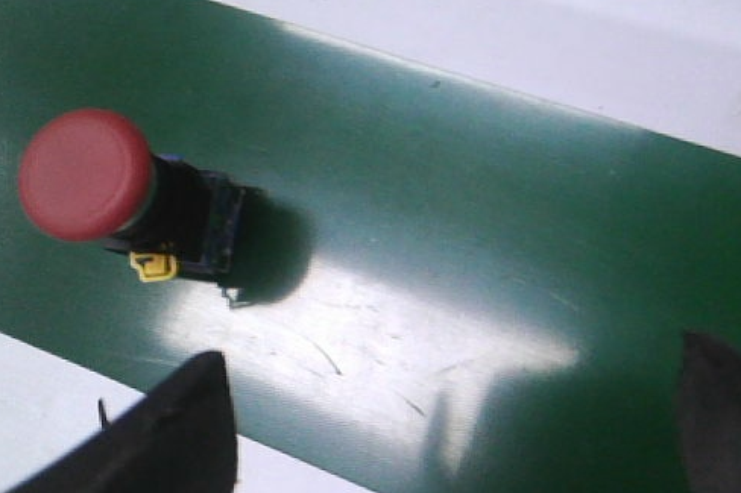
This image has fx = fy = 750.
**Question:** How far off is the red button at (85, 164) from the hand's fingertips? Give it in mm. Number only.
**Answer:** 136

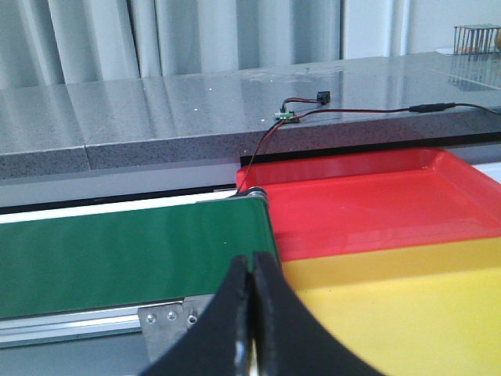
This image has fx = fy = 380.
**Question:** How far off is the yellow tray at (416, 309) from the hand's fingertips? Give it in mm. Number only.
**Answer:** 288

